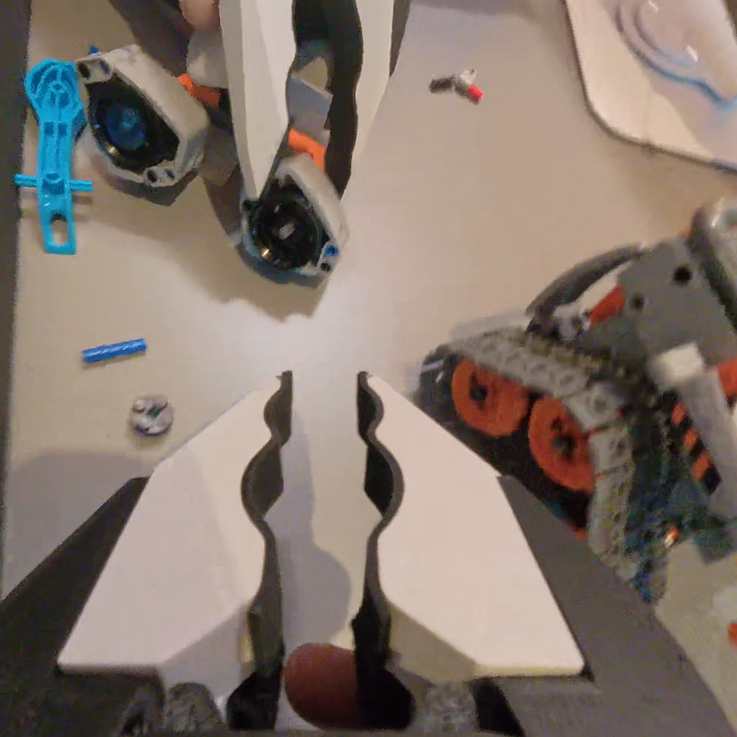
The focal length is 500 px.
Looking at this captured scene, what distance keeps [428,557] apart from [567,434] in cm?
12.2

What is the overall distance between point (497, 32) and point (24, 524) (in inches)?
15.78

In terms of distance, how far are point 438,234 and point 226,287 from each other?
0.119 meters

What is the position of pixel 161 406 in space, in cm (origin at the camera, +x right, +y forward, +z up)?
(-8.1, 18.8, -1.6)

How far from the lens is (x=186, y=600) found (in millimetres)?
65

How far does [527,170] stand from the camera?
12.84 inches

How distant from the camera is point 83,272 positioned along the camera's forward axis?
202 mm

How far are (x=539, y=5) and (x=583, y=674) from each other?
18.08 inches

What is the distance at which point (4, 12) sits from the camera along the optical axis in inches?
8.76

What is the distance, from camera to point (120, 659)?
0.185ft

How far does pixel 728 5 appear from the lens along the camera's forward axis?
0.507 metres

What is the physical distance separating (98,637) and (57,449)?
136 millimetres

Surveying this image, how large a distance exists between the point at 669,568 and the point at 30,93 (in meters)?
0.356

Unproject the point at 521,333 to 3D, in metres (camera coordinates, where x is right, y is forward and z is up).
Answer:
(0.059, 0.209, 0.011)

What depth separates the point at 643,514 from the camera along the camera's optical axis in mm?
169

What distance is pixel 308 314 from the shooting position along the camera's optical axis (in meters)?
0.231

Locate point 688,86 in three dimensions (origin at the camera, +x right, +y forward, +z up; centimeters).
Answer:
(22.9, 42.1, 20.0)

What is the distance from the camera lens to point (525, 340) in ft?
0.667
